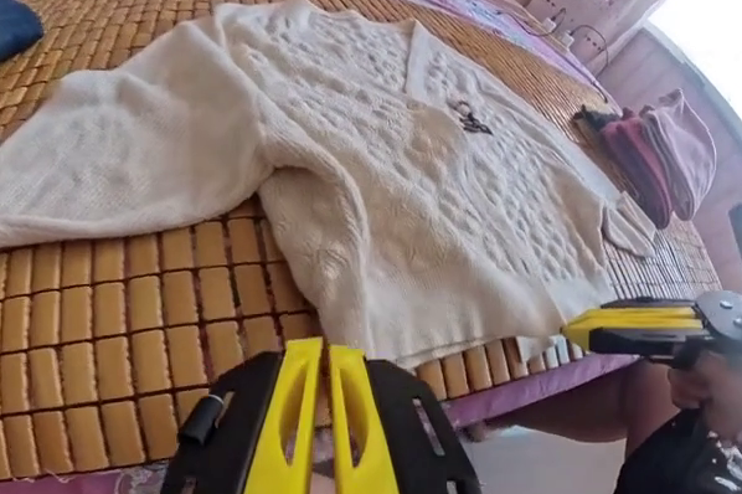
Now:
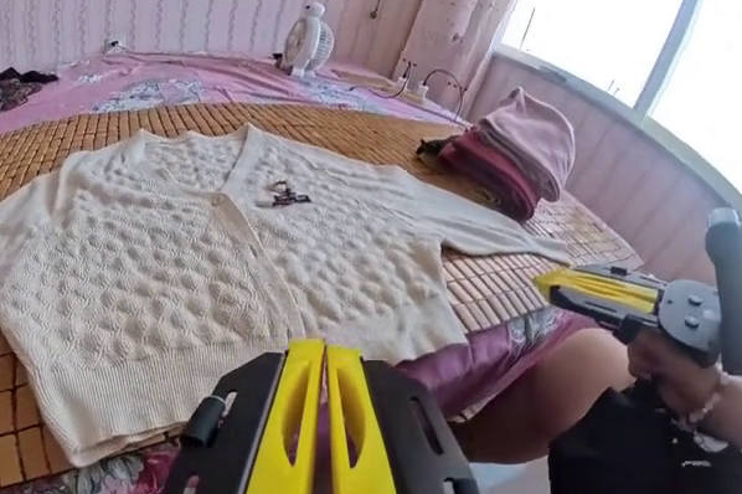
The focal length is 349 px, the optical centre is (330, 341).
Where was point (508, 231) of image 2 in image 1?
[645, 234]
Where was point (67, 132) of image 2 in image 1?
out of view
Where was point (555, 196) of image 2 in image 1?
[686, 216]
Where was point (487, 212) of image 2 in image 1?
[629, 207]
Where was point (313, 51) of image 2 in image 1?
out of view
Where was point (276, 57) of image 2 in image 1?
out of view
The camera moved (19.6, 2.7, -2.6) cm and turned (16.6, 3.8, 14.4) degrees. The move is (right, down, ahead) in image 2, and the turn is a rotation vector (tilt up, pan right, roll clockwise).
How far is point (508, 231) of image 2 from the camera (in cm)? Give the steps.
In image 1: (645, 234)
Lens distortion: too large to triangulate
Depth ≈ 69.1 cm
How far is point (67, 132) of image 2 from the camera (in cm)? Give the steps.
In image 1: out of view, so can't triangulate
Depth ≈ 62.3 cm
